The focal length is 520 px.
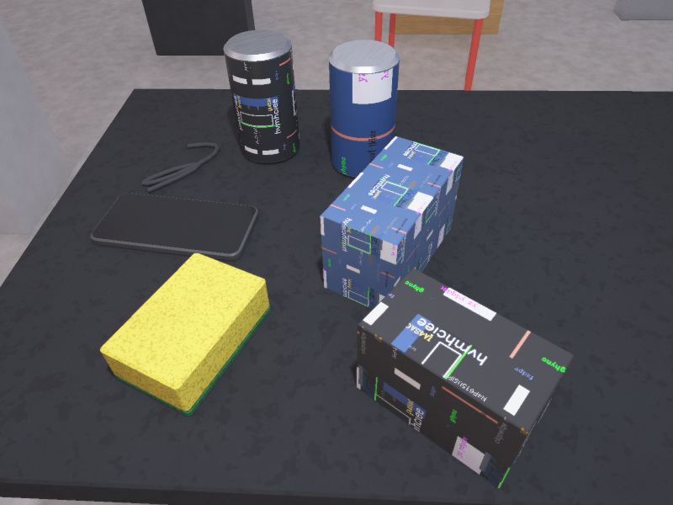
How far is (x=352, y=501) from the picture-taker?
1.054 feet

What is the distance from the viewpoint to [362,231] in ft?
1.204

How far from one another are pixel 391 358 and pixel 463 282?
15.0 cm

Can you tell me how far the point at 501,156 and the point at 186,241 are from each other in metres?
0.345

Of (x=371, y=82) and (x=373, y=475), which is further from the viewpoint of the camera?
(x=371, y=82)

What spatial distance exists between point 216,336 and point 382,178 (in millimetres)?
175

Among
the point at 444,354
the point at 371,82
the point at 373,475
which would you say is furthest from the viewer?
the point at 371,82

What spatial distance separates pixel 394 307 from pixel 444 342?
0.126ft

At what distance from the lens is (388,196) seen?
0.394 m

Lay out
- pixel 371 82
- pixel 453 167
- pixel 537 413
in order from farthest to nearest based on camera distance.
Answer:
pixel 371 82, pixel 453 167, pixel 537 413

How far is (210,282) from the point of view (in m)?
0.392

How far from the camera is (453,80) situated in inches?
98.11

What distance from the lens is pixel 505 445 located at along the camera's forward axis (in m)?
0.286

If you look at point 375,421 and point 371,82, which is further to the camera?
point 371,82

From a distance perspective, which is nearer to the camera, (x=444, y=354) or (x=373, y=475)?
(x=444, y=354)

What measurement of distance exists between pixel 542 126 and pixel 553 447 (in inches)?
15.73

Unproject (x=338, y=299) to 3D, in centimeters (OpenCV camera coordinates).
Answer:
(0.2, 3.9, 42.8)

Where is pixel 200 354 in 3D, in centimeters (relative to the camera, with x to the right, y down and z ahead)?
(-9.1, 6.8, 34.6)

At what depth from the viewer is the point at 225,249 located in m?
0.461

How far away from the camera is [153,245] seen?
18.37 inches

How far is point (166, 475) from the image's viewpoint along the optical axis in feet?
1.076

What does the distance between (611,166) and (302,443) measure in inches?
17.17

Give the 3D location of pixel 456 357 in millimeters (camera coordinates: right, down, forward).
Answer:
(69, 60, 298)
